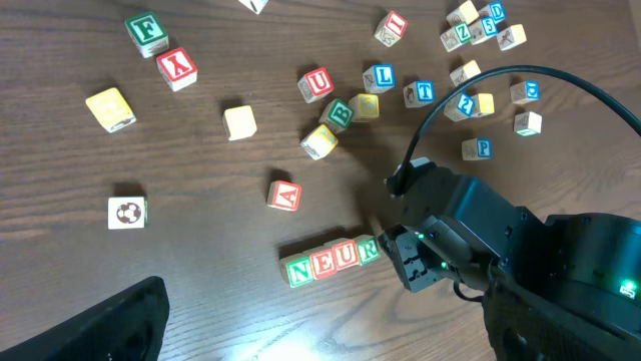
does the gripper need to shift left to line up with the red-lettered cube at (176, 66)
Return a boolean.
true
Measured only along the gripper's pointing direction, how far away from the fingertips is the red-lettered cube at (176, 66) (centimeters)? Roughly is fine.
Moving straight along its axis, the tool tip reaches the level of the red-lettered cube at (176, 66) after 29 cm.
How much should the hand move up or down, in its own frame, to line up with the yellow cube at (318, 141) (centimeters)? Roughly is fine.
For the arm to point straight at the yellow cube at (318, 141), its up/down shift in gripper coordinates is 6 cm down.
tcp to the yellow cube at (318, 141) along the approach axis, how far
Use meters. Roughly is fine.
The approach-axis offset between the TCP and the yellow cube at (318, 141) is 0.30 m.
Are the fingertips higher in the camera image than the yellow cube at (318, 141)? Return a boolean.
False.
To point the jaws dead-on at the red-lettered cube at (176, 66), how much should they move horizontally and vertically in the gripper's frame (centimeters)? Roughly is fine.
To line the gripper up with the red-lettered cube at (176, 66) in its own frame, it should move 15 cm to the left and 3 cm up.
